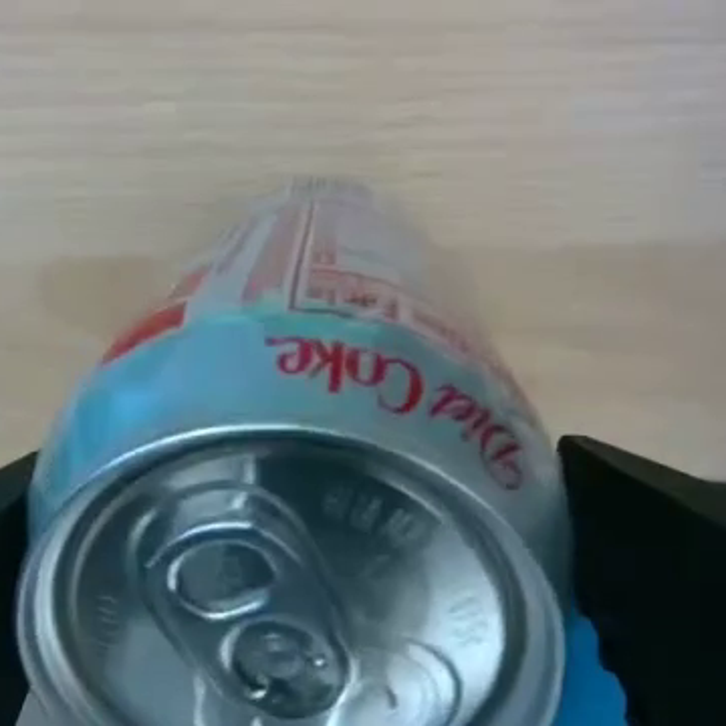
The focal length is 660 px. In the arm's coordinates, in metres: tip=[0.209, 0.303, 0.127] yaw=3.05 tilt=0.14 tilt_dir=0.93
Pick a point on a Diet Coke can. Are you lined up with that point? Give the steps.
Diet Coke can: pixel (281, 505)
Spot straight below the gripper: (342, 476)
Offset right in the picture ≈ -0.008 m
Offset up in the picture ≈ 0.020 m (as if seen from straight overhead; perspective puts the point's pixel below the landing spot)
Picture right, in the arm's axes = (cos(yaw), sin(yaw)) = (cos(3.05), sin(3.05)) = (-0.996, 0.091)
Picture up, in the arm's axes = (-sin(yaw), cos(yaw)) = (-0.091, -0.996)
Move = offset right × picture right + offset up × picture up = -0.008 × (-0.996, 0.091) + 0.020 × (-0.091, -0.996) = (0.006, -0.021) m
Target = tip + move = (0.209, 0.303) + (0.006, -0.021) = (0.215, 0.282) m
Length of the move = √(0.006² + (-0.021)²) = 0.022 m
Lined up (within 0.02 m)? 0.022 ≥ 0.02, so no
